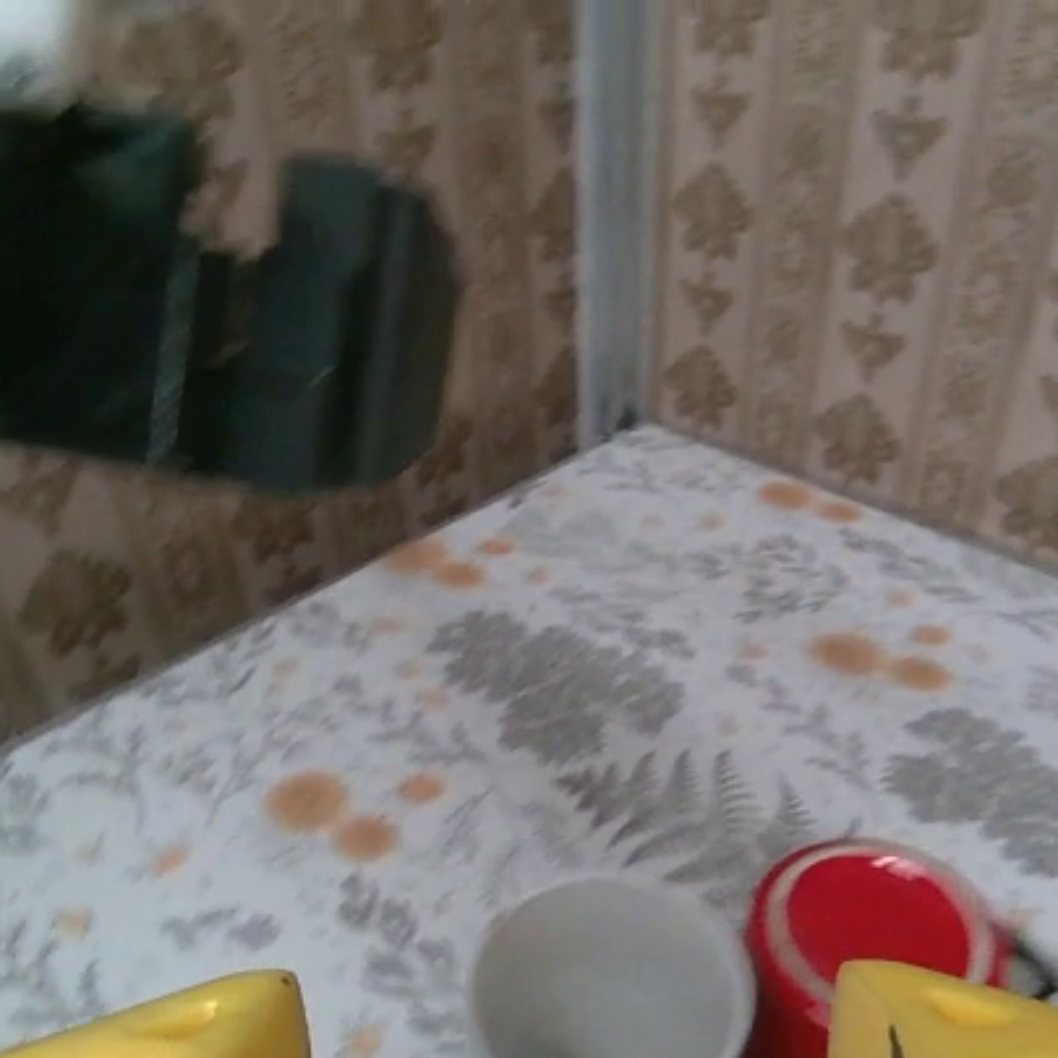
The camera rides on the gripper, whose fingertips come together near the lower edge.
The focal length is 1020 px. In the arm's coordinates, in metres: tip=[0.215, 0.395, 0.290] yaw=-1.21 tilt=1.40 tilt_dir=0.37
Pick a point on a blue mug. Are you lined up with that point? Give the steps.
Blue mug: at (609, 986)
Where the gripper would land, going straight down: below the image
Offset right in the image ≈ 0.009 m
Offset up in the image ≈ 0.144 m
Image right, in the arm's axes = (cos(yaw), sin(yaw)) = (cos(-1.21), sin(-1.21)) = (0.353, -0.936)
Image up, in the arm's axes = (-sin(yaw), cos(yaw)) = (0.936, 0.353)
Move = offset right × image right + offset up × image up = 0.009 × (0.353, -0.936) + 0.144 × (0.936, 0.353) = (0.138, 0.042) m
Goal = tip + move = (0.215, 0.395) + (0.138, 0.042) = (0.353, 0.437) m
Distance to move = √(0.138² + 0.042²) = 0.144 m
Lined up (within 0.02 m)? 0.144 ≥ 0.02, so no
